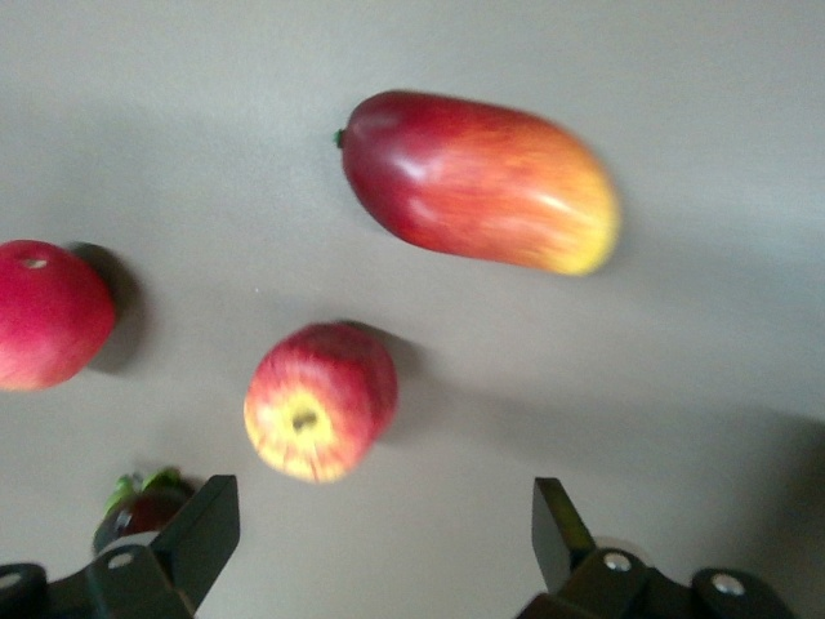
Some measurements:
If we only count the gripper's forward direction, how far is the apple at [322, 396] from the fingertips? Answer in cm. 5.4 cm
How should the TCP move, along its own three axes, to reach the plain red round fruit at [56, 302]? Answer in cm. 17.2 cm left, then 6.1 cm up, then 9.1 cm forward
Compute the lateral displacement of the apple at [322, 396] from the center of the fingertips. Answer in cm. 3.0 cm left
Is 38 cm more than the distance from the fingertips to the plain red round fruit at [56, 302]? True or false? True
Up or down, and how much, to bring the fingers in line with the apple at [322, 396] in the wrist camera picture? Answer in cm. 2.2 cm up
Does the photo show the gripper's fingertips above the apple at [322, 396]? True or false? False
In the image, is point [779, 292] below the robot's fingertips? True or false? False
